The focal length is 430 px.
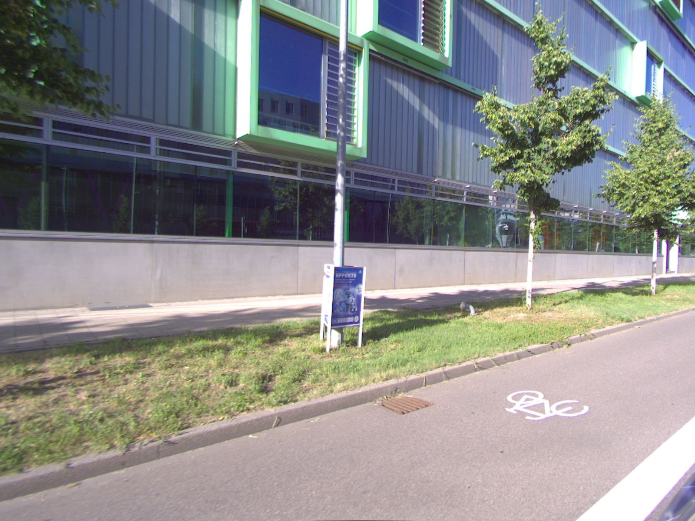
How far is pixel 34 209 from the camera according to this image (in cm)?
844

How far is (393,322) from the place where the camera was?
789cm

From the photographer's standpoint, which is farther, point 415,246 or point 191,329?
point 415,246

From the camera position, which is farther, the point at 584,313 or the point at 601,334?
the point at 584,313

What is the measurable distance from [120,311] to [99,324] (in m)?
1.28

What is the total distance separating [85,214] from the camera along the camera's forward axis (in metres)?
8.94

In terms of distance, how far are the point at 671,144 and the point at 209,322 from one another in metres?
17.4

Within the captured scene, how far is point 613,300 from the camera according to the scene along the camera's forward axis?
499 inches

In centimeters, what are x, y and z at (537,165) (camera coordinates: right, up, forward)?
(434, 208, 965)

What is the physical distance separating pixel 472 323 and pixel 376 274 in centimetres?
552

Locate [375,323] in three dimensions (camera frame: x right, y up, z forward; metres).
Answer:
(0.53, -1.12, 8.04)

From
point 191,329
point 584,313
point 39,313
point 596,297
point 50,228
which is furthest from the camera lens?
point 596,297

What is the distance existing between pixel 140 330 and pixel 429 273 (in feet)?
34.5

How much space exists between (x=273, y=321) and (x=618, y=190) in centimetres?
1470

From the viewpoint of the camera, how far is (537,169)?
963 centimetres

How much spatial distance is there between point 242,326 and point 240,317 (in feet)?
2.66

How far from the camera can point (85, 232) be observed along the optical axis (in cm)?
891

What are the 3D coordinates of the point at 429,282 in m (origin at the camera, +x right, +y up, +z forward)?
(2.94, -0.76, 15.32)

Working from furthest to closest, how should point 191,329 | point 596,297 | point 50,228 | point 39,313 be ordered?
point 596,297
point 50,228
point 39,313
point 191,329

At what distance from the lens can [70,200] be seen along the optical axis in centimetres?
881

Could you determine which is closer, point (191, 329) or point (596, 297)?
point (191, 329)

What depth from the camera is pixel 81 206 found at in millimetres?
8895

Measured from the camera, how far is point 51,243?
8.57 m
